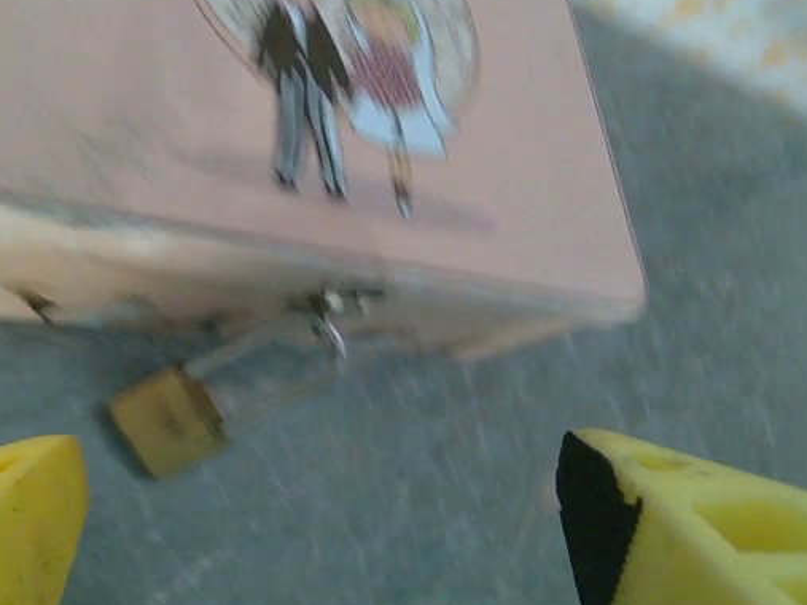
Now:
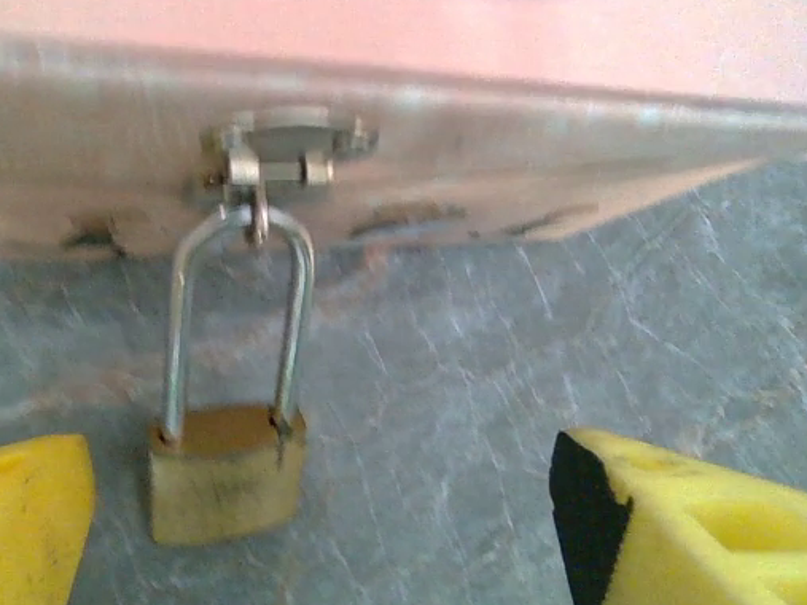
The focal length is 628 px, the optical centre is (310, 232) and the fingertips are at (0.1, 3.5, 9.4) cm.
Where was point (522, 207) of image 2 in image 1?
[454, 331]
